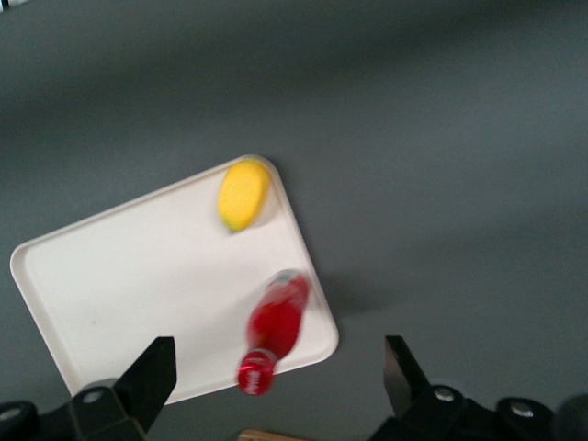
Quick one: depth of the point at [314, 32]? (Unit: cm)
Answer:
38.7
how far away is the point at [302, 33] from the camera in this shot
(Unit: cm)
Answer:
38.8
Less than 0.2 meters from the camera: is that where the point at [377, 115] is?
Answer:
No
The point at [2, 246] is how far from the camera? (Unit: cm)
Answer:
46.7
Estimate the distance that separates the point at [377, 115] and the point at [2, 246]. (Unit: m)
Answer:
0.511
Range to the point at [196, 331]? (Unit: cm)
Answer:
46.0
